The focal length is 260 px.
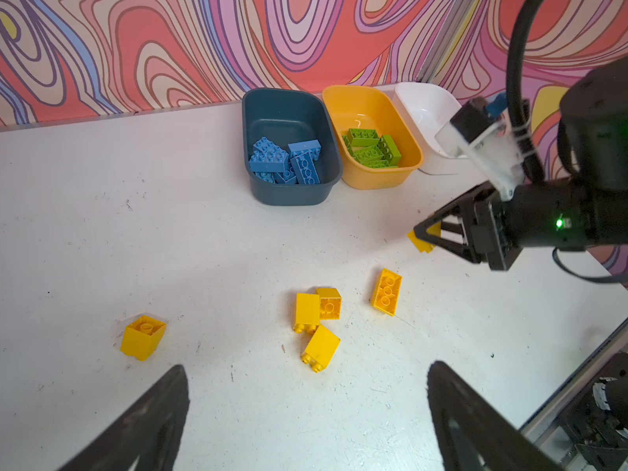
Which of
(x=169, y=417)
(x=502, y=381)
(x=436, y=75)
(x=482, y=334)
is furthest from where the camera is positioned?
(x=436, y=75)

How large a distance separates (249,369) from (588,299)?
2.013 feet

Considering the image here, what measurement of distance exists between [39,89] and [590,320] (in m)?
1.031

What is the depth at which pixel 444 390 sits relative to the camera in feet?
0.281

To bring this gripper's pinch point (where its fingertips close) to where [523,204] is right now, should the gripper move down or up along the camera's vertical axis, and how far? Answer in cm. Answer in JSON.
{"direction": "up", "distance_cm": 7.6}

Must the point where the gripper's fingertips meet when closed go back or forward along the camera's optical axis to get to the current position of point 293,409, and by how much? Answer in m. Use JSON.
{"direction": "forward", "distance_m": 0.222}

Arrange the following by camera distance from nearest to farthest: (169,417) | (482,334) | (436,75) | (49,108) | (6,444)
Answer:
(169,417)
(6,444)
(482,334)
(49,108)
(436,75)

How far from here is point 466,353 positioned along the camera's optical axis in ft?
1.312

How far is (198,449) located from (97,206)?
347 millimetres

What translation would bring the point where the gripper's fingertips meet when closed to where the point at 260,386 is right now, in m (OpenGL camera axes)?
(-0.062, -0.123, -0.226)

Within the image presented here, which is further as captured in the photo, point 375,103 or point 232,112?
point 375,103

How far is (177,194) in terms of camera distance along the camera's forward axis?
431mm

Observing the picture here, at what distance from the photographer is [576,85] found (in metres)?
0.184

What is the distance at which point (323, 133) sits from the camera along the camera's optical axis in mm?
526

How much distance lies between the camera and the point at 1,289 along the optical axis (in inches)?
12.23

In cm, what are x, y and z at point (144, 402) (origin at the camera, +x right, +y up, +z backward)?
(-4.8, -4.4, -7.3)

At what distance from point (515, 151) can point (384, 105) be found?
1.369 ft

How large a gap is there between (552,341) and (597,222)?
333mm

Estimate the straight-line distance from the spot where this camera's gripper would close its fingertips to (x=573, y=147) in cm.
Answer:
23.2

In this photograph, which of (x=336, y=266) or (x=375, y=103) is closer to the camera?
(x=336, y=266)

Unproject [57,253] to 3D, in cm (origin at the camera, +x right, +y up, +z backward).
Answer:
(-35.0, -2.3, -34.4)

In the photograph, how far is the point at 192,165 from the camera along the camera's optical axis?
1.538ft

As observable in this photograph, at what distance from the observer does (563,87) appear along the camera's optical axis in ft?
1.912

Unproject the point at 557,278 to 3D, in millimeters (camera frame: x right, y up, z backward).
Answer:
(456, -75, -514)

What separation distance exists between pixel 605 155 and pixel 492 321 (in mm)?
334

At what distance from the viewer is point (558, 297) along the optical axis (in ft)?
1.610
